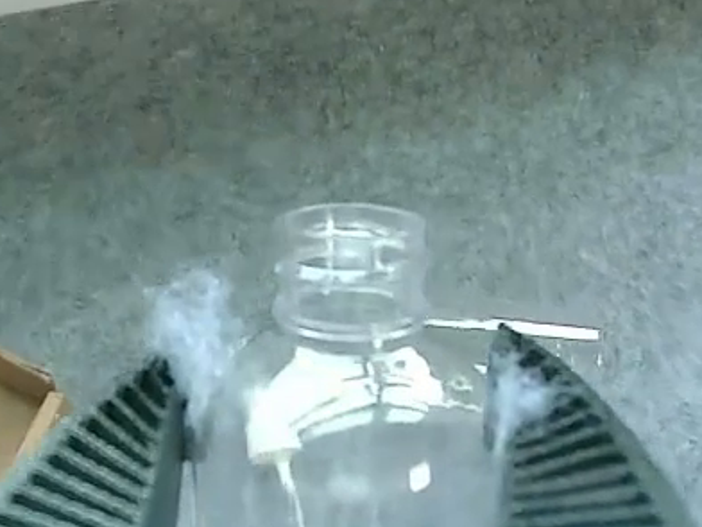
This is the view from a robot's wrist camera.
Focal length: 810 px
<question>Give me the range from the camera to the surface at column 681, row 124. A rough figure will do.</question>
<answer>401 millimetres</answer>
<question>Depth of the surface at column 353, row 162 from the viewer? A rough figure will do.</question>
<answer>376 millimetres</answer>
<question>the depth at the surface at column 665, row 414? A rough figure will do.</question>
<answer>349 millimetres</answer>
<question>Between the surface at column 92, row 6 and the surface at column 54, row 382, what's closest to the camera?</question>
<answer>the surface at column 54, row 382</answer>
